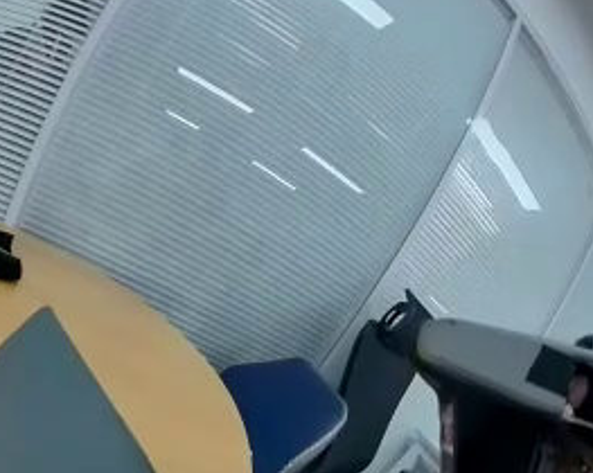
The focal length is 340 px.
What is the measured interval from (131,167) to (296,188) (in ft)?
1.556

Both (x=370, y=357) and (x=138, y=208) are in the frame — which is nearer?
(x=138, y=208)

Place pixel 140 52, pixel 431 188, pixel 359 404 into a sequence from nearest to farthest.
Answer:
pixel 140 52, pixel 359 404, pixel 431 188

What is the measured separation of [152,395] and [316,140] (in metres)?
0.890

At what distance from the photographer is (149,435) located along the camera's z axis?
0.986ft

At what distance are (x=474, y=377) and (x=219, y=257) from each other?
90.2cm

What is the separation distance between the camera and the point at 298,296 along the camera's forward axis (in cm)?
112.2

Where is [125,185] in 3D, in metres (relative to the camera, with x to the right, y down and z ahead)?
(-0.446, -0.161, 0.874)

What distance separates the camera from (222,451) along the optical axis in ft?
1.197

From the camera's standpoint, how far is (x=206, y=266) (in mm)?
987

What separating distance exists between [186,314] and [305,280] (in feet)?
1.303

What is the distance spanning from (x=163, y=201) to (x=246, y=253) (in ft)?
0.940

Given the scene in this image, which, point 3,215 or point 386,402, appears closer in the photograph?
point 3,215

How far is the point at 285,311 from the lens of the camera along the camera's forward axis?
3.643 ft

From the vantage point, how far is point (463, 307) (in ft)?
4.693

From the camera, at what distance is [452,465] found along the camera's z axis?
169 mm

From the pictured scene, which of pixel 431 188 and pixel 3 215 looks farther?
pixel 431 188

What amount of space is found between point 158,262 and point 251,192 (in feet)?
1.096

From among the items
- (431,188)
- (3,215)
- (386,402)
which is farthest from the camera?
(431,188)

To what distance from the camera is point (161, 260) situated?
0.930 m

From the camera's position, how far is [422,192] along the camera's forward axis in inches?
49.91

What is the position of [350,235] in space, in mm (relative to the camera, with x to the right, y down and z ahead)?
(173, -6, 1170)

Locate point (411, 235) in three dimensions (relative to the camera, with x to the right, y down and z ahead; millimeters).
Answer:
(398, -14, 1264)
